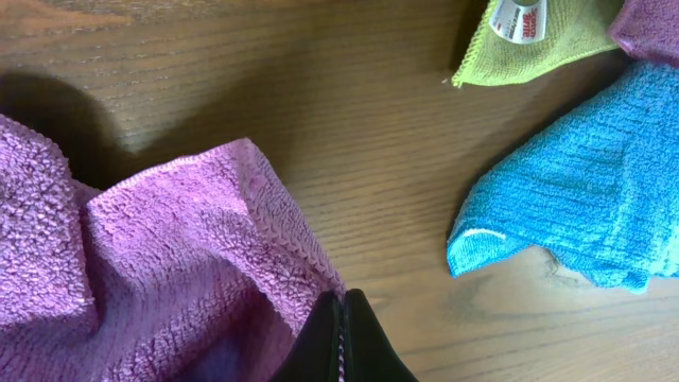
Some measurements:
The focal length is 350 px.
I want to know how far point <400, 307> is from point <463, 57>. I need it in cm. Format: JSON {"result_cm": 16.3}
Quick one: point <127, 131> nearer the lens than point <613, 195>? Format: JSON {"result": true}
From the camera, how far is point <400, 307>, in cm? Format: JSON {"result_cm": 23.5}
